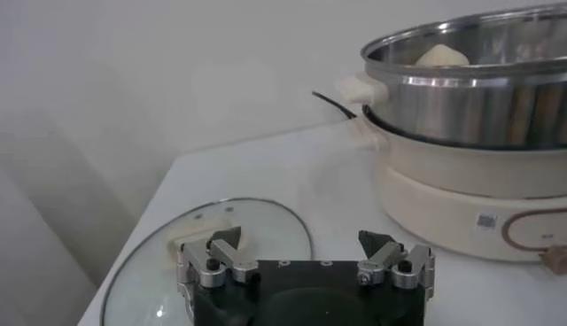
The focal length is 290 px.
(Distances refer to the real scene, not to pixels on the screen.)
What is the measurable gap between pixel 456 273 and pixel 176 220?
1.374 feet

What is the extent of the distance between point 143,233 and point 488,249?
495 mm

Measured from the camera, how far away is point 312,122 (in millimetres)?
738

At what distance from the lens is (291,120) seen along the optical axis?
732 millimetres

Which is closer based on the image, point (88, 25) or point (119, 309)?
point (119, 309)

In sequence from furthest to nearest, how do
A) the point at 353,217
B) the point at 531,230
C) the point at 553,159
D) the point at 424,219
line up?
the point at 353,217
the point at 424,219
the point at 531,230
the point at 553,159

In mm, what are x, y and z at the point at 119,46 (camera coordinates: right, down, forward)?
(-358, -253, 622)

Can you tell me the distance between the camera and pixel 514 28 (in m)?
0.404

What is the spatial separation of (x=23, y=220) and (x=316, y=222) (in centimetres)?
65.6

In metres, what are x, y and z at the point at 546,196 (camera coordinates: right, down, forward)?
(0.238, 0.029, 0.263)

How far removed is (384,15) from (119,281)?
693 mm

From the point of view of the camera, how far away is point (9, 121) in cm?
67.9

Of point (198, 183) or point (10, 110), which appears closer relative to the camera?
point (198, 183)

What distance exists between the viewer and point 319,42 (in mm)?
644

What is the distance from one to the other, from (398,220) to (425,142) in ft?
0.451

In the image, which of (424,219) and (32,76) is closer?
(424,219)

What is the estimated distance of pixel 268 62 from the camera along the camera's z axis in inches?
25.94

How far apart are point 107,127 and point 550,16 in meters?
0.849

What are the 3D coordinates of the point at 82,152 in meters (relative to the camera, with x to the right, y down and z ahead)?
(-0.513, -0.029, 0.732)

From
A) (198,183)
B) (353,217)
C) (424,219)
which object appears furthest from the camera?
(198,183)

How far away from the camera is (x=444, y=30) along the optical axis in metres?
0.432

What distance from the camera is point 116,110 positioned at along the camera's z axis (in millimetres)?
688

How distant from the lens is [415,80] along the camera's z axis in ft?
0.875
